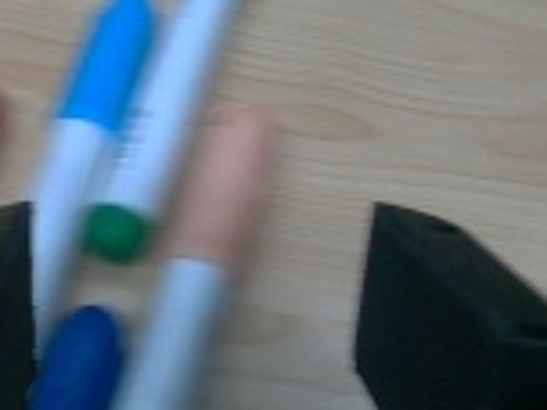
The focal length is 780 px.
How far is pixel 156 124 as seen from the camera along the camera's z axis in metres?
0.183

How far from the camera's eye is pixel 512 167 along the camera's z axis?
208 millimetres

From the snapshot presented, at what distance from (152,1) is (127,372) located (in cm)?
11.4

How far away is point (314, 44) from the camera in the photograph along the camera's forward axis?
22.0 centimetres

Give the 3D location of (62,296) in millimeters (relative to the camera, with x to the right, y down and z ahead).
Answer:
(-48, 21, 171)

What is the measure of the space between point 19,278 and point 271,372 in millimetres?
89

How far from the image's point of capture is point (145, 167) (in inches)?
6.92

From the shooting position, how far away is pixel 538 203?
20.3cm

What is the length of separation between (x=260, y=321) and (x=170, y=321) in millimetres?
23

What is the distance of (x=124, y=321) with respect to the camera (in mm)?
171

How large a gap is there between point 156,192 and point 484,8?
0.379ft

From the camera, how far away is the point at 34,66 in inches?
8.02

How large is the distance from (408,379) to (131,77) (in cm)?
11.9

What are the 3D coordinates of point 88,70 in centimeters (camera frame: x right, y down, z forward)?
(-4.5, -3.3, 18.7)

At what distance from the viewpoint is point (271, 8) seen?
0.225 meters

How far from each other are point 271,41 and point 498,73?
0.198 feet

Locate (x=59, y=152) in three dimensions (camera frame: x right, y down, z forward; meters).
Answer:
(-0.049, -0.012, 0.174)

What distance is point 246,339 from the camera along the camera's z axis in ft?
0.568
